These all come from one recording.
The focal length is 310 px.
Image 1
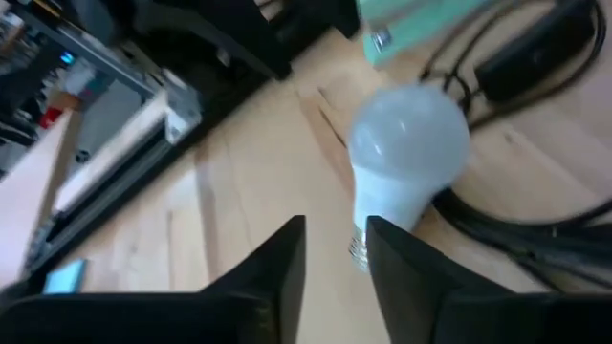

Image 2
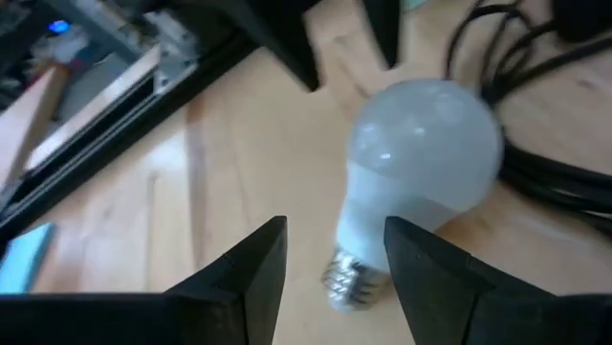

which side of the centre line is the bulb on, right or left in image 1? right
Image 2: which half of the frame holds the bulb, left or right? right
